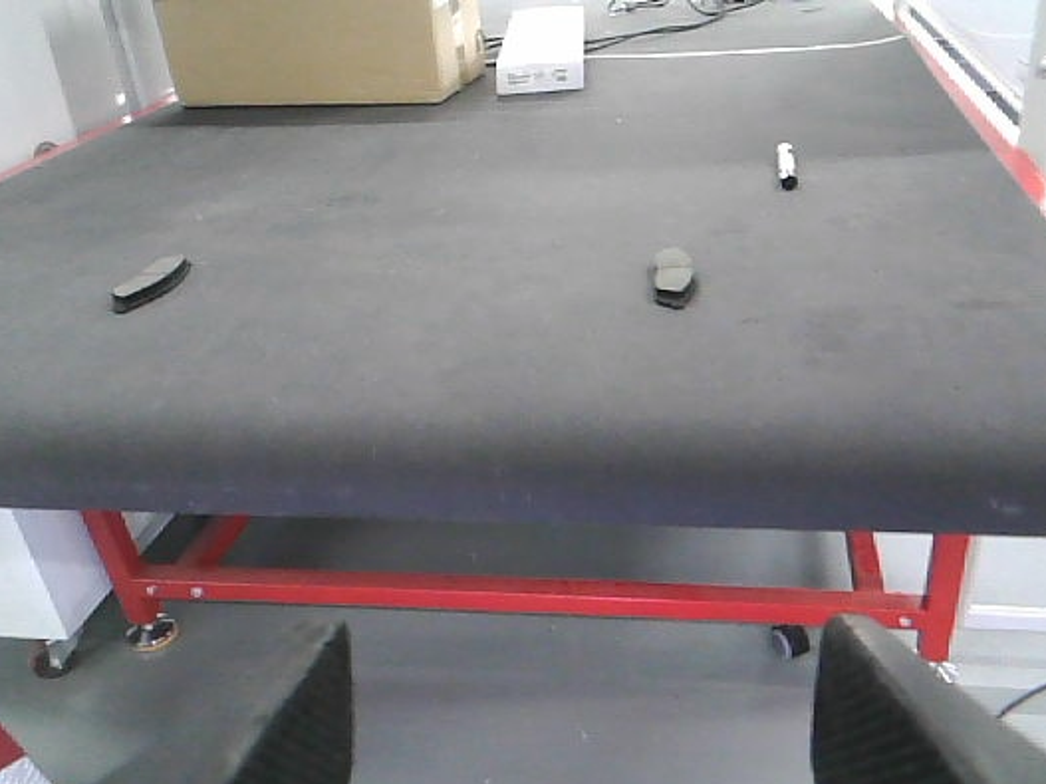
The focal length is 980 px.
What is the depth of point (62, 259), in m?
1.03
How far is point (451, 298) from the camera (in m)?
0.86
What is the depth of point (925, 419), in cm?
64.0
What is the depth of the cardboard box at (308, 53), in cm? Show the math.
True size ~ 51.7 cm
Edge pixels: (165, 53), (483, 53)
Size in the image = 483 - 165 = 318 px
Distance from the camera = focal length * true size / size in the image = 980 * 51.7 / 318 = 159.3 cm
